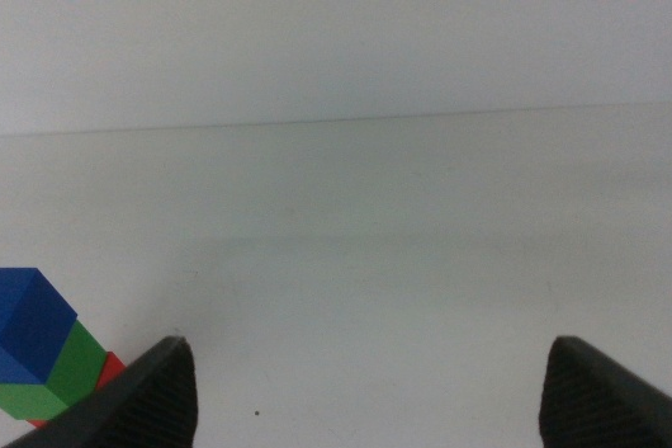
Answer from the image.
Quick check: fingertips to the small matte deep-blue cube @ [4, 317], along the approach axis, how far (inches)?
Roughly 7.1 in.
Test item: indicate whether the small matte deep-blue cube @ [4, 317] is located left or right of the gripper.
Left.
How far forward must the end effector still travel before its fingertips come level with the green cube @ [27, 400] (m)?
Roughly 0.200 m.
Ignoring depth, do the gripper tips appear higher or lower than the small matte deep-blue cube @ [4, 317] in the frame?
Lower.
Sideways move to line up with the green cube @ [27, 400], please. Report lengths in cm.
Left by 20.2 cm.
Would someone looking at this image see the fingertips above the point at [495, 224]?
No.
